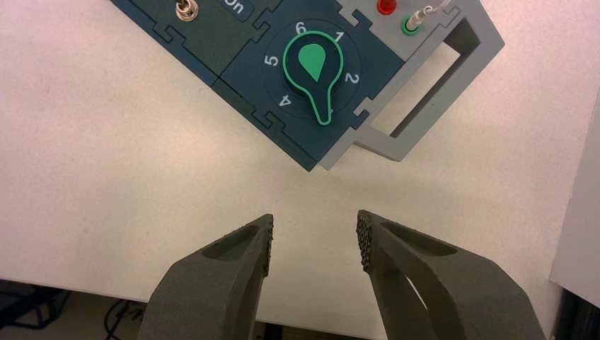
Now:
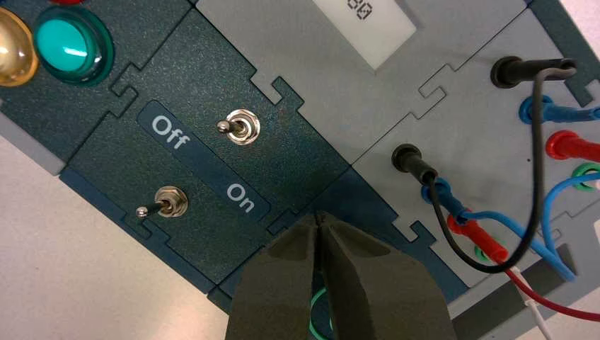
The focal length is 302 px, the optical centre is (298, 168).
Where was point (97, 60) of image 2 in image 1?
out of view
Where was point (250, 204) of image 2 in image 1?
[240, 7]
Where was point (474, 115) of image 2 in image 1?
out of view
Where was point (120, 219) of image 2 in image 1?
[151, 28]
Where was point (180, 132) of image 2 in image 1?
out of view
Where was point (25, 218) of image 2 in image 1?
[67, 114]
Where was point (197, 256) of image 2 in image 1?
[204, 52]
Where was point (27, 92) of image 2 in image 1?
out of view
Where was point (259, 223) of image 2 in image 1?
[247, 21]
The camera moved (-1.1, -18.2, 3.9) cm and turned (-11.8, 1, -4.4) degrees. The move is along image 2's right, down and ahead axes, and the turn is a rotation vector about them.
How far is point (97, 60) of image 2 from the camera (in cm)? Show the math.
In image 1: out of view, so can't triangulate
Depth by eye ≈ 12.7 cm
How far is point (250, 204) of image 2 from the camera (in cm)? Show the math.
In image 1: (240, 7)
Lens distortion: small
With the camera's turn undone = (240, 7) rotated by (11.8, -1, 4.4) degrees = (242, -90)
Shift in y = -90 - 204 = -294 px
Pixels from centre = -90 - 168 = -258 px
Depth = (focal length * move down - pixels from centre * move ahead) / shift = (302 * (-18.2) - (-258) * 3.9) / (-294) = (-5496.4 - (-1006.2)) / (-294) = -4490.2 / (-294) = 15.3 cm
